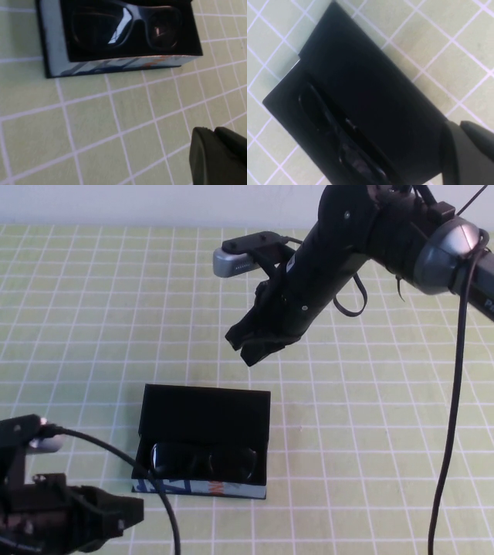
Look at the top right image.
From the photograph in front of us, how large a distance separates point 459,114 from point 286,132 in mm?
197

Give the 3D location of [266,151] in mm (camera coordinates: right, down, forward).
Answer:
(-127, 66, 291)

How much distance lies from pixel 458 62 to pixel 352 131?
12.9 cm

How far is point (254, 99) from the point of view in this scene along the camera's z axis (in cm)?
29.8

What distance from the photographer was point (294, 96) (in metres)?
0.239

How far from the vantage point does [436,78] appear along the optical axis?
0.247 metres

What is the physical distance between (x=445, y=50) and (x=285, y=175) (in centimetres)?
23.4

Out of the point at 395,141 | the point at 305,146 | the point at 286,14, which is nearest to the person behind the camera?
the point at 395,141

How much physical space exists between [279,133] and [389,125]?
15.1 cm

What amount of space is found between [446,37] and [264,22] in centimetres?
22.3

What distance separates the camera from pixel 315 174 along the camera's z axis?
0.902 ft

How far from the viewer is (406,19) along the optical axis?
0.834 ft

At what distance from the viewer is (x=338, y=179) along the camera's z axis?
22.9cm

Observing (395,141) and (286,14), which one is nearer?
(395,141)

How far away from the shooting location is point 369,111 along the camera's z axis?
0.212 metres

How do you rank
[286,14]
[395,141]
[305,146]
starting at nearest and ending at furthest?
1. [395,141]
2. [305,146]
3. [286,14]

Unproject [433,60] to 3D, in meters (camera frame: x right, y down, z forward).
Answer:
(0.067, -0.038, 0.248)

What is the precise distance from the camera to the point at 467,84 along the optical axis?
0.239m

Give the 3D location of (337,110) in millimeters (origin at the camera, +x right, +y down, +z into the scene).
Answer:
(-32, 13, 228)

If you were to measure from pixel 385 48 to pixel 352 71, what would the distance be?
65 mm

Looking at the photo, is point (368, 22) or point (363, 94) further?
point (368, 22)

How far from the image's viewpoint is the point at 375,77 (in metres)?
0.206
